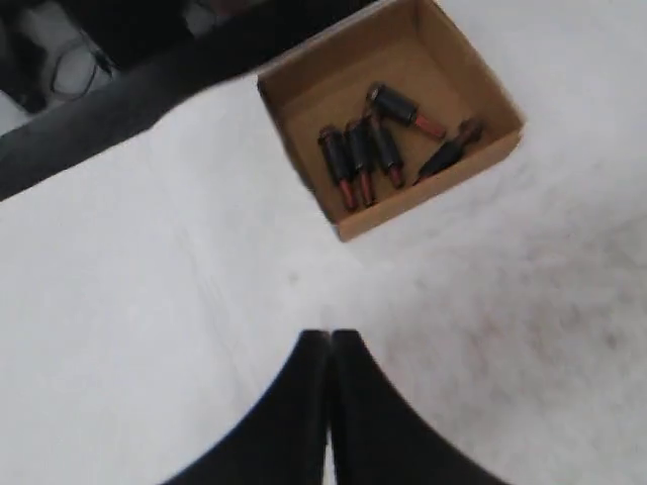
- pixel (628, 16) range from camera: 42.7 centimetres
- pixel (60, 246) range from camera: 42.9 centimetres
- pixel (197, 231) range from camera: 41.8 centimetres
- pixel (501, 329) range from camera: 36.8 centimetres
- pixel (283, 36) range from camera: 46.4 centimetres
